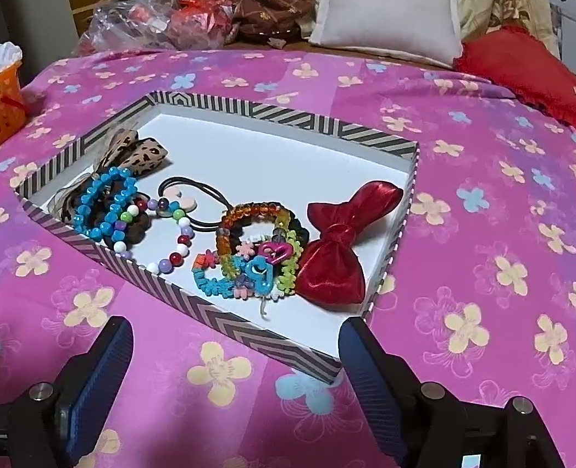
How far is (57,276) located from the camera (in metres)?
0.23

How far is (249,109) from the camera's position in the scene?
1.169 feet

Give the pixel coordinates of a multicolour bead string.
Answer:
[176,257]

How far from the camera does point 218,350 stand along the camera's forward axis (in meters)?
0.20

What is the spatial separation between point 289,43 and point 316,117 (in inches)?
24.26

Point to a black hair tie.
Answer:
(206, 195)

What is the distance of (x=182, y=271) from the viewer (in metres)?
0.24

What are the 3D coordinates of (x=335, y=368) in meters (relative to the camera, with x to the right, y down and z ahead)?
(0.026, 0.068, 0.163)

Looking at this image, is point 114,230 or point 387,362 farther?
point 114,230

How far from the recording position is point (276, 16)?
73.9 centimetres

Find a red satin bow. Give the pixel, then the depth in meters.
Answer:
[342,257], 0.223 meters

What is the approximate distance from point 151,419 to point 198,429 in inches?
1.12

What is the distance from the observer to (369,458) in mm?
152

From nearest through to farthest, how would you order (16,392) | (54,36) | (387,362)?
1. (387,362)
2. (16,392)
3. (54,36)

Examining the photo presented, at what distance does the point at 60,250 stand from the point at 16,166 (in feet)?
0.74

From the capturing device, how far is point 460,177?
331mm

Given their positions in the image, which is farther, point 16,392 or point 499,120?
point 499,120

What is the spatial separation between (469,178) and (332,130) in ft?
0.53

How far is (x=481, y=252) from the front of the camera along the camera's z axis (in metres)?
0.26

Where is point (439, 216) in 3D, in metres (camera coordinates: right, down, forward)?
(0.138, -0.015, 0.286)
